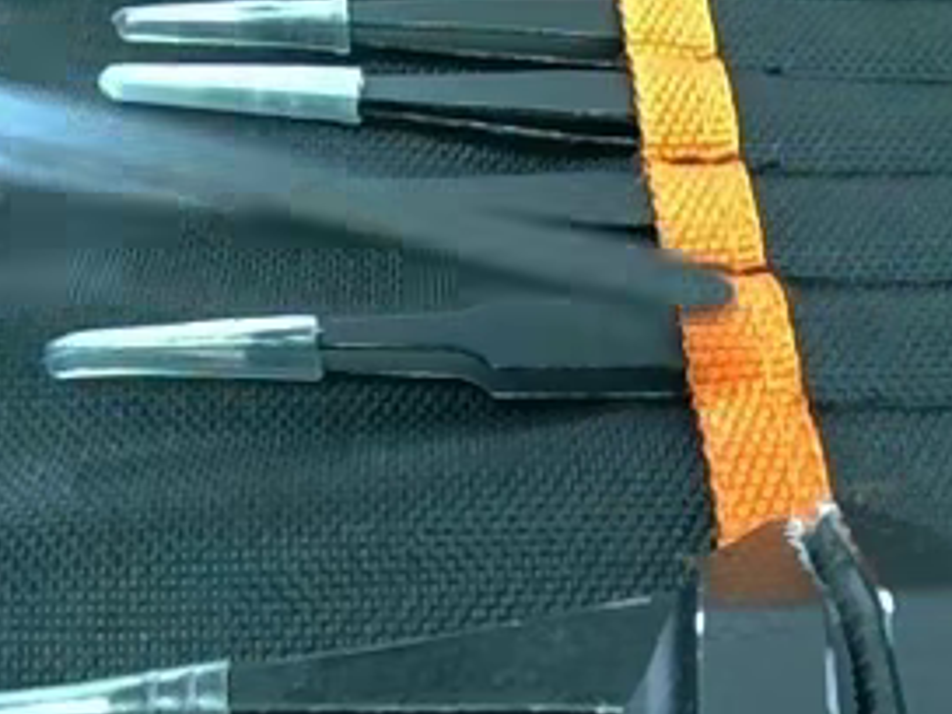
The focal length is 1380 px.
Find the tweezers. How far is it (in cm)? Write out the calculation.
Position in the image: (516, 348)
Edge pixels: (47, 348), (680, 348)
Span in the image = 680 - 47 = 633 px
Actual span: about 5.7 cm
Depth = focal length * actual span / span in the image = 1380 * 5.7 / 633 = 12.4 cm
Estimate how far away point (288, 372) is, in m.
0.12
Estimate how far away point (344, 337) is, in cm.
12.4
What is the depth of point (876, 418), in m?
0.12
